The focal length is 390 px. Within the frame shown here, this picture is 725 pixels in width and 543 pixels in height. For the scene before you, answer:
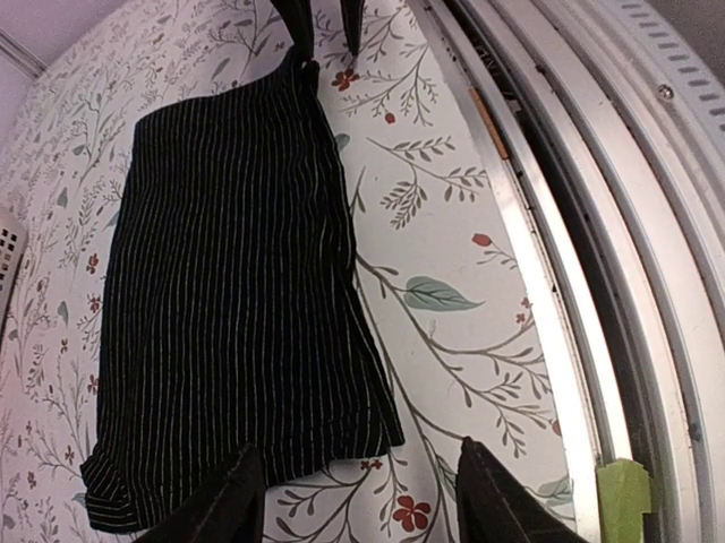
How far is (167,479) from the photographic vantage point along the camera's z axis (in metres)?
0.15

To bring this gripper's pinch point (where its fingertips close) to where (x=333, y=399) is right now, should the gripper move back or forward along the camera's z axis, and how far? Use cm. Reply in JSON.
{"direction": "forward", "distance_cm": 5.1}

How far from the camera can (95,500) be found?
5.97 inches

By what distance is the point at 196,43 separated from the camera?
30.8 centimetres

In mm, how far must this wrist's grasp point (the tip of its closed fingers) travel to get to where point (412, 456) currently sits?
59

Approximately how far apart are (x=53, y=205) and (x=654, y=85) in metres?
0.50

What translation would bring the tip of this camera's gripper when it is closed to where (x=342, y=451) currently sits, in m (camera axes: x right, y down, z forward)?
(-0.007, 0.021, 0.046)

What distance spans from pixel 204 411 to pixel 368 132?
0.17 meters

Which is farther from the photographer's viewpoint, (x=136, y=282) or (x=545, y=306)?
(x=136, y=282)

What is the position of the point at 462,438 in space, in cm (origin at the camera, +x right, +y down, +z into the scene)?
(4.1, 6.9, 13.9)

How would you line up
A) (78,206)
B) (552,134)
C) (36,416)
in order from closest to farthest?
(552,134) < (36,416) < (78,206)

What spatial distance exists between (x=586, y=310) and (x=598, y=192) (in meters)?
0.06

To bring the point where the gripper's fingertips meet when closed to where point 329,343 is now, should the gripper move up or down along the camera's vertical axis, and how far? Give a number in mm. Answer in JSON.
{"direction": "up", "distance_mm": 20}

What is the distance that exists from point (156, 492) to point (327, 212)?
0.545ft

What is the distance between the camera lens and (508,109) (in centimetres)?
19.9

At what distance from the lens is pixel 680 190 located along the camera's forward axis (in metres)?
0.14

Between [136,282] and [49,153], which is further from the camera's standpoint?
[49,153]

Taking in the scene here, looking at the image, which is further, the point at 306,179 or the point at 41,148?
the point at 41,148

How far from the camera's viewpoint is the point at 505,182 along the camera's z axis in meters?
0.17

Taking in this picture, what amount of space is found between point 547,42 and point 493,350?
18.4 centimetres

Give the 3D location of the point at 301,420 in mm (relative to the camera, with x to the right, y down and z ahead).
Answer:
(-24, 64, 150)

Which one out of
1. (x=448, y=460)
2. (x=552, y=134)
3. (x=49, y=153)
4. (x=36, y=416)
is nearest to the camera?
(x=448, y=460)

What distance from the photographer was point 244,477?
0.260ft

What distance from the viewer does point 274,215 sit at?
7.58 inches

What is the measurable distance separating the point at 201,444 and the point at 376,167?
16.2cm

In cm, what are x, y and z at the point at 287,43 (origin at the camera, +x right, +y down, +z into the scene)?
(-5.5, -16.9, 25.7)

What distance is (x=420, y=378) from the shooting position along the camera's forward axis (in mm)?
153
